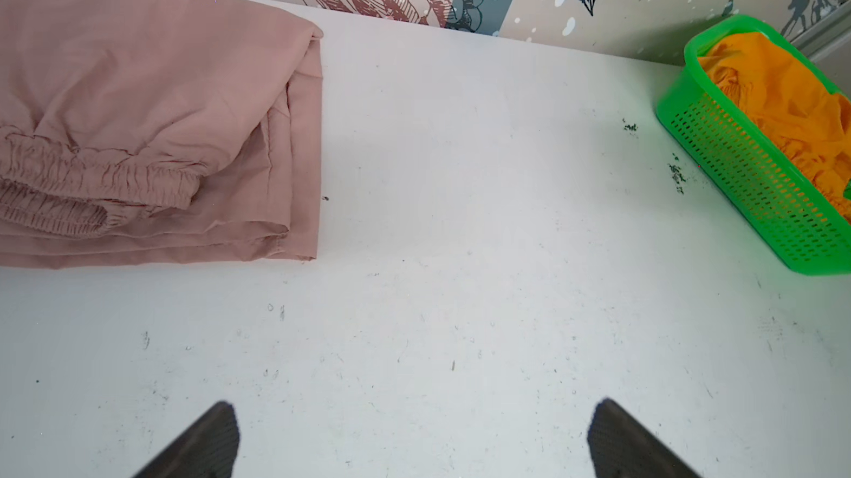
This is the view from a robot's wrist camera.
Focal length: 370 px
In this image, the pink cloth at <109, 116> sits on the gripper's left.
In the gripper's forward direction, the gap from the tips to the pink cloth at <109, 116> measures 247 millimetres.
